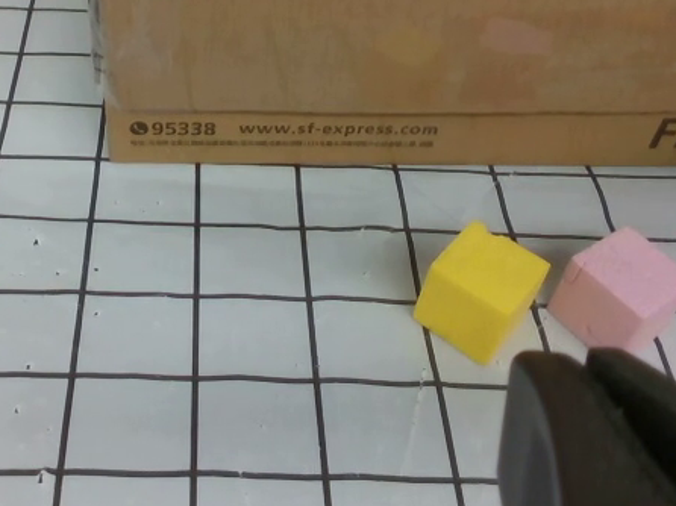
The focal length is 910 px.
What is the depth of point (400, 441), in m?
0.358
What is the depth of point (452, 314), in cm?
37.8
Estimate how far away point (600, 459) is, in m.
0.084
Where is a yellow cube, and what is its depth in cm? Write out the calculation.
Location: (484, 284)
Opposite edges: (445, 339), (510, 242)
Apparent size = √((510 − 445)² + (339 − 242)²) = 117 px
Actual size ≈ 4.9 cm
Depth = focal length × actual size ÷ apparent size = 910 × 4.9 ÷ 117 = 38.1 cm
